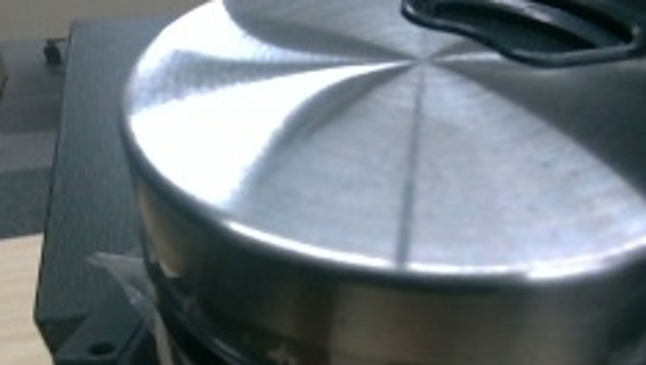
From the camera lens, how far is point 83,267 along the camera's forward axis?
6.53 inches

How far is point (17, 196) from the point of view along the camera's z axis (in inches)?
59.11

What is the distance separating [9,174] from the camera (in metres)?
1.58

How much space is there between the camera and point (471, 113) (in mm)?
58

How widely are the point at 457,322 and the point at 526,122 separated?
2.2 centimetres

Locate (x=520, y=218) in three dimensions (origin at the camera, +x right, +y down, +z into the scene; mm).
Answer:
(16, 3, 48)

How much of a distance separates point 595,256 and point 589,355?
0.01 meters

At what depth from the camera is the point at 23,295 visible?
1.477 ft

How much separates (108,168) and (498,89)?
16.9cm

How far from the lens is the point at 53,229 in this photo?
0.18m

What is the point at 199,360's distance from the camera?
60mm

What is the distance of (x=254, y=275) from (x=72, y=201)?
0.16 meters

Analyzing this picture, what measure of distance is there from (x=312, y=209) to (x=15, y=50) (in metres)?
2.42

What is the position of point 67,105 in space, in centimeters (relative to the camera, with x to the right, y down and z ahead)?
(-10.1, -3.0, 24.0)

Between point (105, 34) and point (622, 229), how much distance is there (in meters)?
0.29

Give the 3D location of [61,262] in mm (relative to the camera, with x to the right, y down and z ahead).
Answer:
(-74, 23, 168)

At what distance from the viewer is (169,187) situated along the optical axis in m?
0.05

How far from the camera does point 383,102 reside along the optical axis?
59 millimetres
